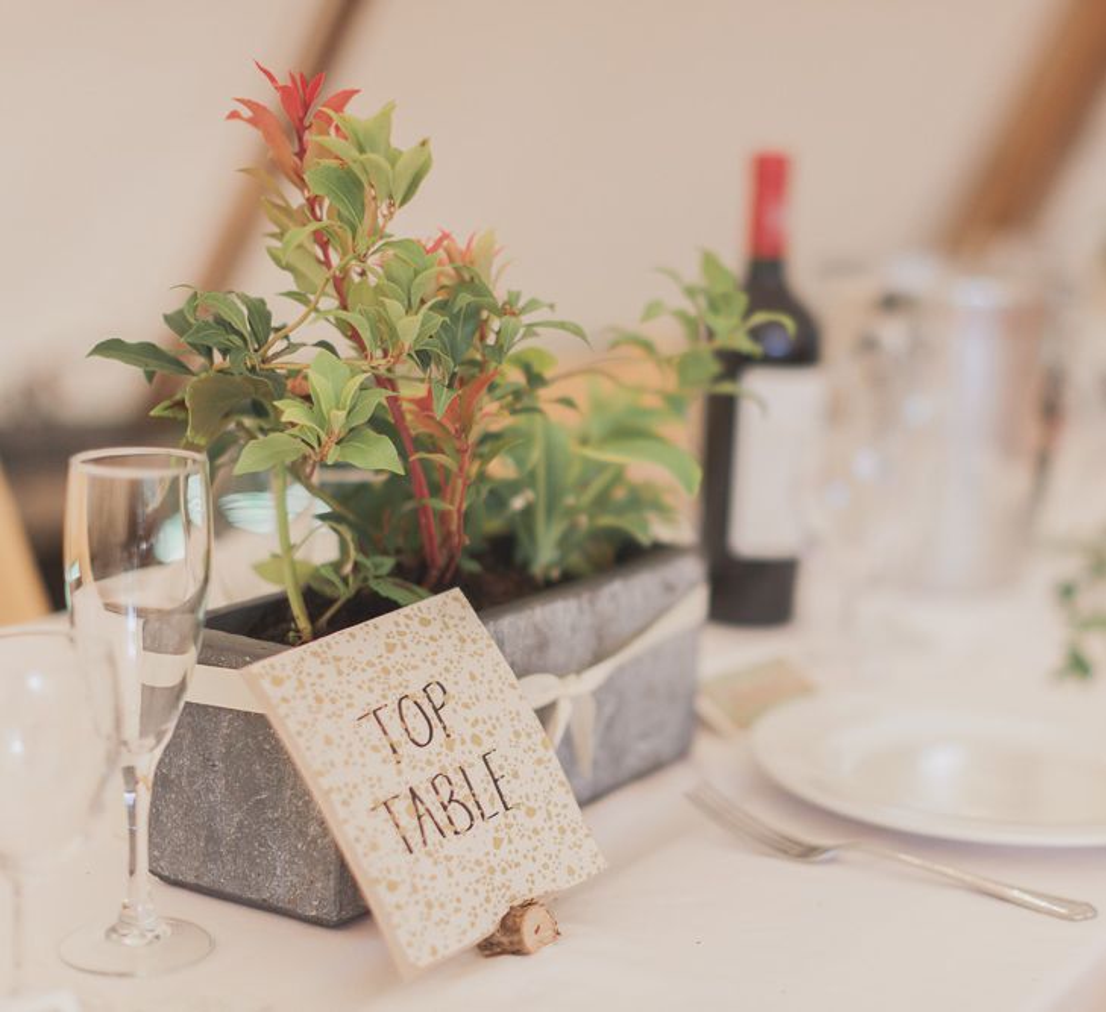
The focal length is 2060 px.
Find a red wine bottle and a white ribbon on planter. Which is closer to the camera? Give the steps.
Red wine bottle: pixel (762, 430), depth ≈ 129.1 cm
White ribbon on planter: pixel (534, 689), depth ≈ 88.1 cm
Depths: 88.1 < 129.1
Closer: white ribbon on planter
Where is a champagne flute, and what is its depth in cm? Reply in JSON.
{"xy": [147, 653], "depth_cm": 77.1}
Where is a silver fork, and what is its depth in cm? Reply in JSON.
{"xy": [833, 850], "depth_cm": 90.8}
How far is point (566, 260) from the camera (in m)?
1.79
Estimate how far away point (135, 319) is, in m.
1.66
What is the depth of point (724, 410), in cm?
131.1
